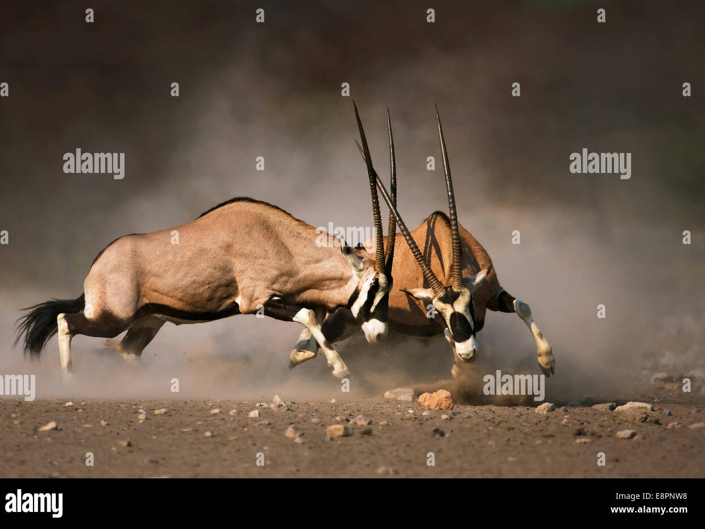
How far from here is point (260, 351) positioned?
11785 mm

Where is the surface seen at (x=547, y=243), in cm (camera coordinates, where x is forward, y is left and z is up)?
(1598, -411, 44)

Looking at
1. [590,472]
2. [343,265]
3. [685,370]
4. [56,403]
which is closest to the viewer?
[590,472]

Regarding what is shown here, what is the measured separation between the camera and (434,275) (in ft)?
25.6

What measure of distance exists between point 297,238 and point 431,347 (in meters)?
2.62

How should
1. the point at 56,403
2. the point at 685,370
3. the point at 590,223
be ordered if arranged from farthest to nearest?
the point at 590,223, the point at 685,370, the point at 56,403

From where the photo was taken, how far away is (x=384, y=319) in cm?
833

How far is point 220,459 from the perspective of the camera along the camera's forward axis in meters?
4.98

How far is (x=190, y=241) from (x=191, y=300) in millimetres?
698

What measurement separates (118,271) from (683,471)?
6.36 metres

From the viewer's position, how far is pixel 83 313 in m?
8.74

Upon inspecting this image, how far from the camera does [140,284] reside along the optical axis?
8785 mm

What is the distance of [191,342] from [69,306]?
4.18 meters

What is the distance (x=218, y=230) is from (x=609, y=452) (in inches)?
205

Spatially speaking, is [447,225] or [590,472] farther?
[447,225]

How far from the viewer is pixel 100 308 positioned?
8.66m

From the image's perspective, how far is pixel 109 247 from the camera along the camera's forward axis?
9.02m

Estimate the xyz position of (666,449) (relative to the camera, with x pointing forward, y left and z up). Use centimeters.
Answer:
(532, -221, -130)

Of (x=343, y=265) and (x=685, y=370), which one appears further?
(x=685, y=370)

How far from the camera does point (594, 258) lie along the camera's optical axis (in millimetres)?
15902

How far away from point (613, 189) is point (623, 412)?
11975 mm

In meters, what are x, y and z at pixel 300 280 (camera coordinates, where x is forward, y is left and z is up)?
(8.68, 0.60, -0.18)
